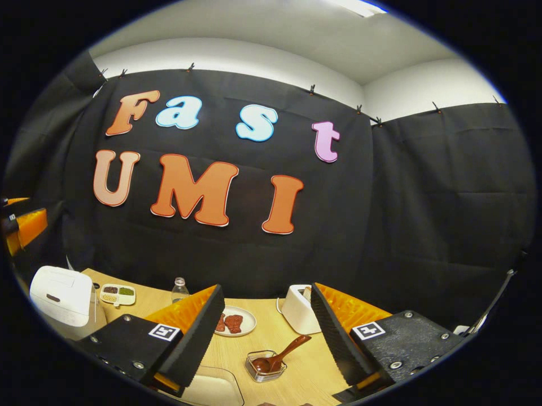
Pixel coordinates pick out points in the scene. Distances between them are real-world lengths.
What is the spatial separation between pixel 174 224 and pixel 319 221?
696mm

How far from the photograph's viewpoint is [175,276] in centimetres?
69.3

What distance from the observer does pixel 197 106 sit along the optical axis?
0.742 meters

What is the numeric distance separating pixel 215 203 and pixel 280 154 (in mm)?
410

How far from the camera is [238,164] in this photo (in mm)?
790

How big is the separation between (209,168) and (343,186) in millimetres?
713

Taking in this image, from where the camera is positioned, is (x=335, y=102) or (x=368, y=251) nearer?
(x=368, y=251)

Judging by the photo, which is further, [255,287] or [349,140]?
[349,140]

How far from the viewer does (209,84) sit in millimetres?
757

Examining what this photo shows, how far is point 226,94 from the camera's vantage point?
2.610 ft

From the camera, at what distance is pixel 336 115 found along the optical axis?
103.1cm

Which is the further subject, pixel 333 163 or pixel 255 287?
pixel 333 163

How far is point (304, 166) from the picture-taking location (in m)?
0.896

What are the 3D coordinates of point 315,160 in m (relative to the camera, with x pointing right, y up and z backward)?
(0.239, 0.253, -0.923)

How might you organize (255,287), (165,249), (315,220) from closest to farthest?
1. (165,249)
2. (255,287)
3. (315,220)

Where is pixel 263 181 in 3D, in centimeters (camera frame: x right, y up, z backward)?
(-3.4, 11.2, -82.0)

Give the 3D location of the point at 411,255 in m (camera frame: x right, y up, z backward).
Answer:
(0.695, -0.287, -0.661)

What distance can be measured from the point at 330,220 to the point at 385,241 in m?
0.352

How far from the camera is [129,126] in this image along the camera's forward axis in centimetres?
61.7

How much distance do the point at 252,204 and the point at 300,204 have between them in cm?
23.9

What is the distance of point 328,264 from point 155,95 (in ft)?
4.621

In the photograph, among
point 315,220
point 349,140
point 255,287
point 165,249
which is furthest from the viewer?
point 349,140

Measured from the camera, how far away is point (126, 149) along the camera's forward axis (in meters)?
0.618
